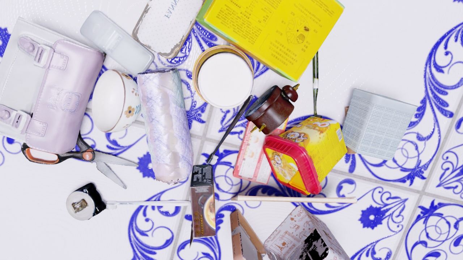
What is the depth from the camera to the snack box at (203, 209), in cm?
65.1
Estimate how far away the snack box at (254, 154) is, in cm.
67.5
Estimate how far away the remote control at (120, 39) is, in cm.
61.5
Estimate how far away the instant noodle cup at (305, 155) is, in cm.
63.0
